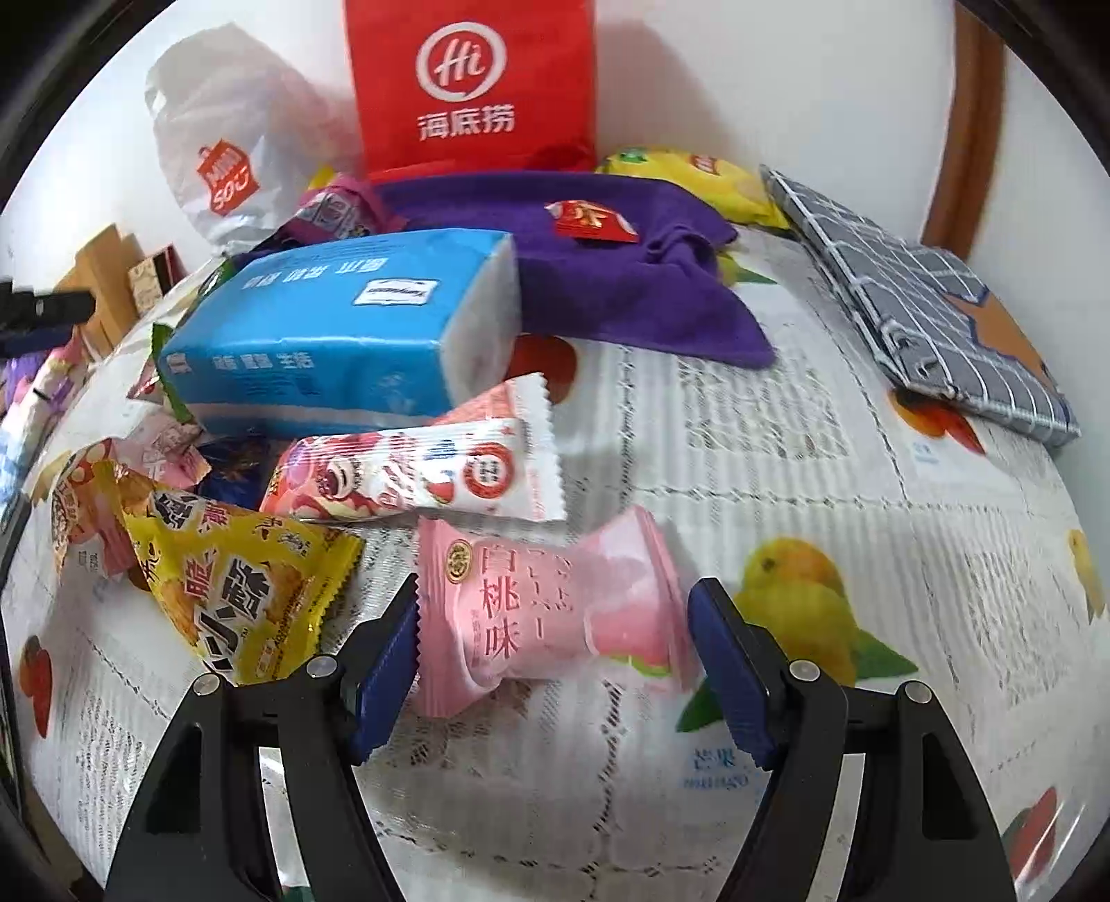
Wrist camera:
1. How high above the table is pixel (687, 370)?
It's 0.0 centimetres up.
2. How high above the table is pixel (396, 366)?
Its height is 4.4 centimetres.
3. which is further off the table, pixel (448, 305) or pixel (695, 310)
Pixel (448, 305) is higher.
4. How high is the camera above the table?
It's 11.4 centimetres up.
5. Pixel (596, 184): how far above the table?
It's 3.6 centimetres up.
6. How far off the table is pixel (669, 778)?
Its height is 0.0 centimetres.
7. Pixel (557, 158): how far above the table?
Its height is 5.5 centimetres.
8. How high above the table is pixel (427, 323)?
It's 5.4 centimetres up.
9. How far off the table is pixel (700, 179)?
It's 4.5 centimetres up.
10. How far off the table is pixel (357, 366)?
It's 4.3 centimetres up.
